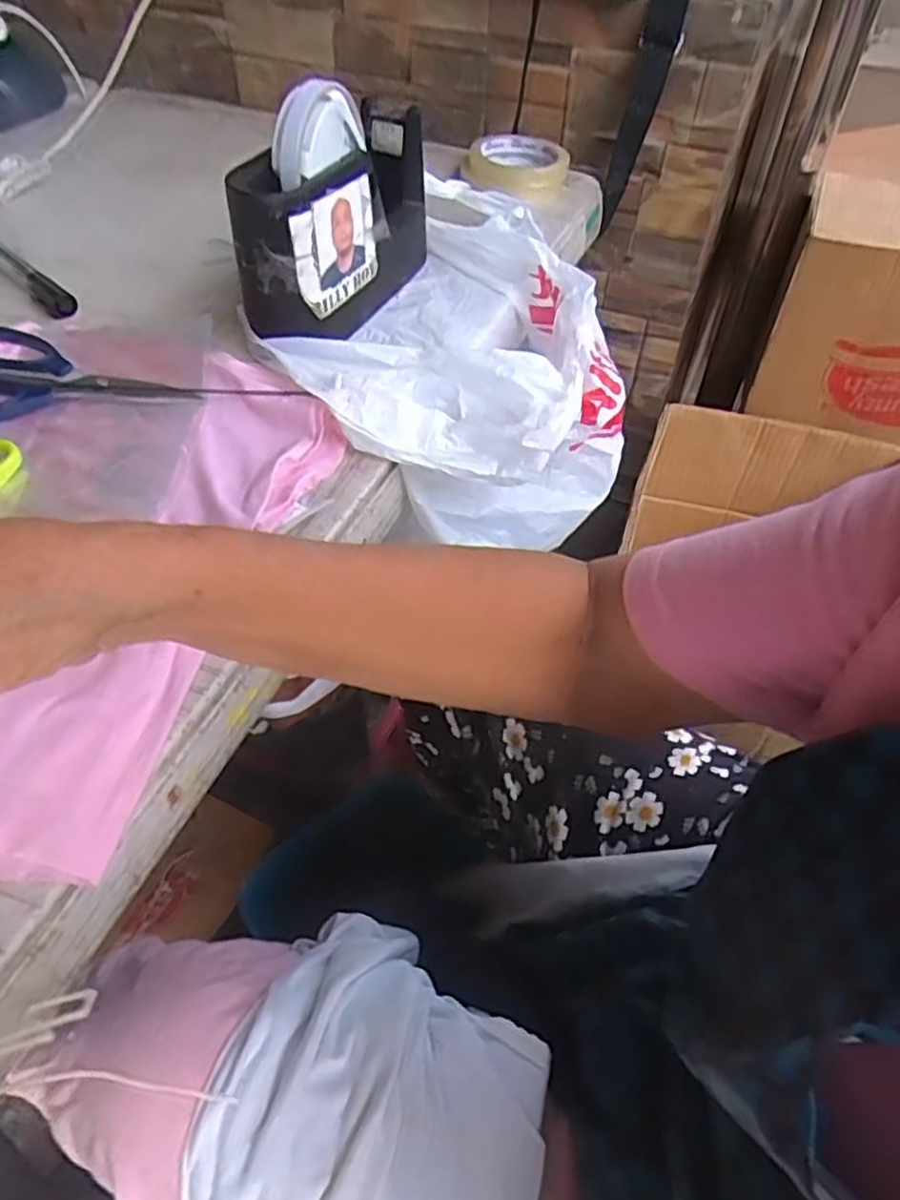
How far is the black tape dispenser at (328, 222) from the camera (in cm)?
47.1
